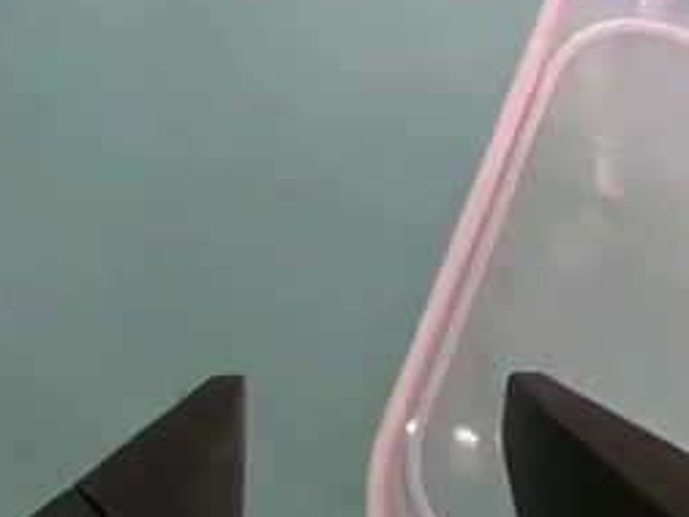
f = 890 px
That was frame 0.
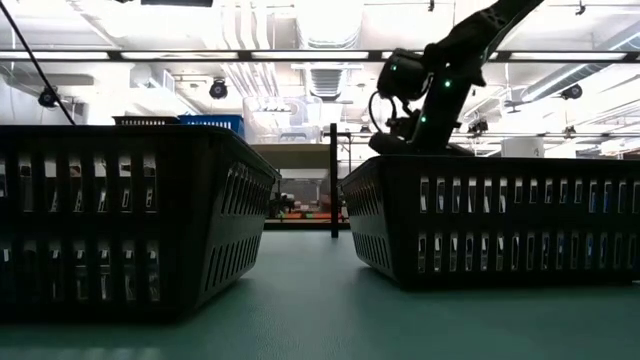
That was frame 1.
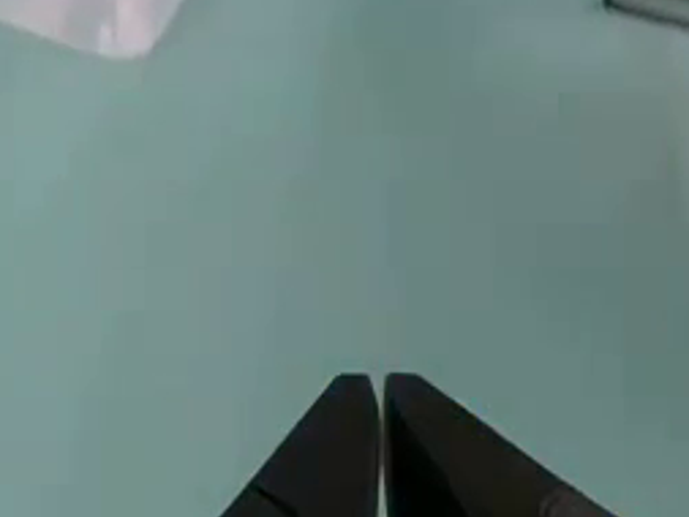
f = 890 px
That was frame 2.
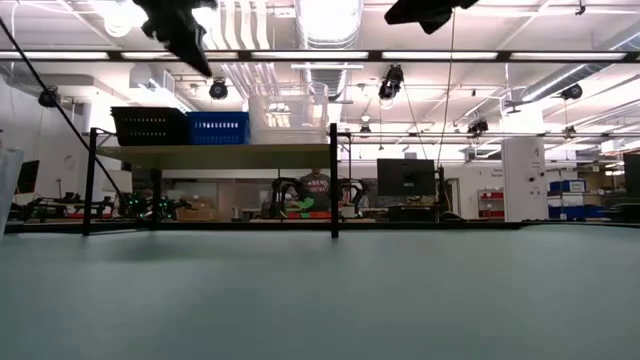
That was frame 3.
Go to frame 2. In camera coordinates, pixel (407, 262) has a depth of 43 cm.
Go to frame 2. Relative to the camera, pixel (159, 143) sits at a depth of 43 cm.
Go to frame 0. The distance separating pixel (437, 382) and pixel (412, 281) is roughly 2 cm.
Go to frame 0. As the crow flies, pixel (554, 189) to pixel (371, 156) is 4 cm.
